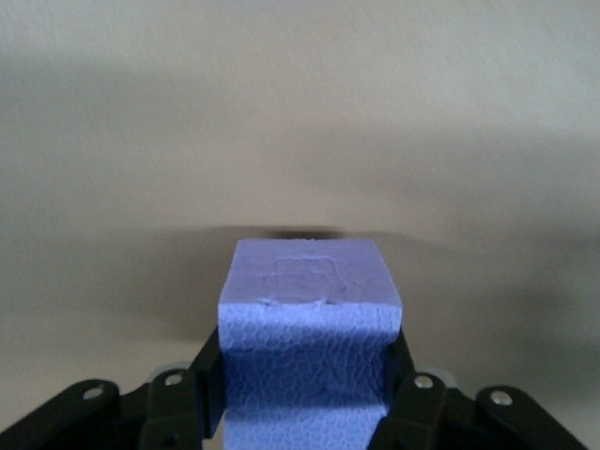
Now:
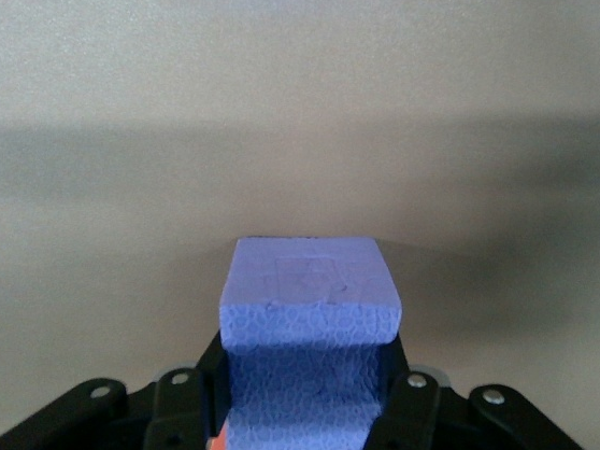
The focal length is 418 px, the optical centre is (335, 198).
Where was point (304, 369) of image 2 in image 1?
moved
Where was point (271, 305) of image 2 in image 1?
moved
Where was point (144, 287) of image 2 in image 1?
out of view
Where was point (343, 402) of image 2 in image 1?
moved
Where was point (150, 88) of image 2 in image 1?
hidden
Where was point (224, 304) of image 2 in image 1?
moved
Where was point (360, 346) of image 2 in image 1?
moved
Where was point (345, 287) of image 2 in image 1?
moved
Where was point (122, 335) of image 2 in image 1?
out of view
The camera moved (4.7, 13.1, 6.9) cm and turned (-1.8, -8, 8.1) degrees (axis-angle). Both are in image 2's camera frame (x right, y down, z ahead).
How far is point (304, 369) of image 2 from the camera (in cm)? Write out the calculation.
Match in image 1: it moved, so can't triangulate
Depth by eye ~ 13.7 cm
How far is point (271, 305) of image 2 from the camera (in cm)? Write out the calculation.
Match in image 1: it moved, so can't triangulate
Depth by eye ~ 13.0 cm
